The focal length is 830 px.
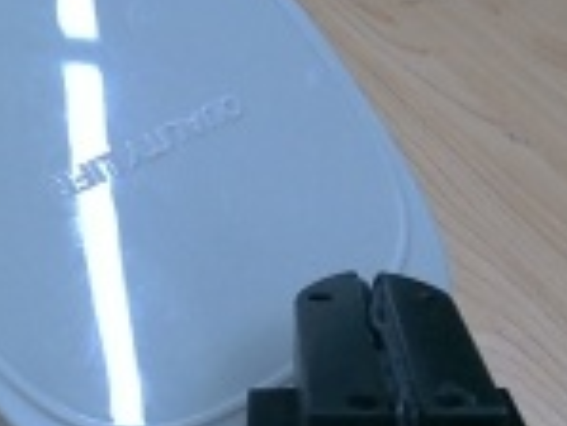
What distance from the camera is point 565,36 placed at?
427mm

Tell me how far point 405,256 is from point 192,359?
0.04 metres

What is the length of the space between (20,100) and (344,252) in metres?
0.06

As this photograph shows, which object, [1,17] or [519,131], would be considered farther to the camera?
[519,131]

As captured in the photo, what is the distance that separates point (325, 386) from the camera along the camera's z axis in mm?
82

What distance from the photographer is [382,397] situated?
8.0cm

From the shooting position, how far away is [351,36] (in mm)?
417

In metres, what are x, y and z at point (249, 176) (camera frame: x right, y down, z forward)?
(-0.005, -0.005, 0.131)

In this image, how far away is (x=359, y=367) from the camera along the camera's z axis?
8.6 centimetres

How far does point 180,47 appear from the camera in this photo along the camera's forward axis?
14.7cm

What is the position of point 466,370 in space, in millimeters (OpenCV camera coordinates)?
(19, 16, 84)

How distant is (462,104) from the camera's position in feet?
1.23

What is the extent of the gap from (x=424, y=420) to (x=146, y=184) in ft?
0.21

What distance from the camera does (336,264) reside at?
0.413 feet

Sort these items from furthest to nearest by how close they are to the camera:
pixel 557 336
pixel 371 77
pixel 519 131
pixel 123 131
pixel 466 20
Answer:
pixel 466 20, pixel 371 77, pixel 519 131, pixel 557 336, pixel 123 131

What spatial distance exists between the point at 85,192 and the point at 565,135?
281mm

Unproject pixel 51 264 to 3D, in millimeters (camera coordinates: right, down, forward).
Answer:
(-31, 7, 112)

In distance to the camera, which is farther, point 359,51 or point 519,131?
point 359,51

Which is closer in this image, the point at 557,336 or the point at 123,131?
the point at 123,131

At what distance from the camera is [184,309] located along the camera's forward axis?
11.3 centimetres

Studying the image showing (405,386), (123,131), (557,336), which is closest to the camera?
(405,386)
